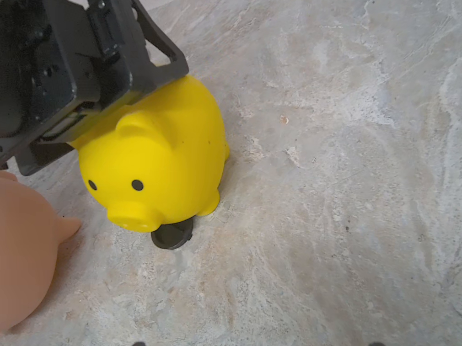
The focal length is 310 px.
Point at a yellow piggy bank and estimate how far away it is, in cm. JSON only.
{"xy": [155, 151], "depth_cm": 18.4}
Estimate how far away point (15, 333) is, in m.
0.261
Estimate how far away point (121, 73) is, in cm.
15.5
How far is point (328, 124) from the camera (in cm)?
26.9
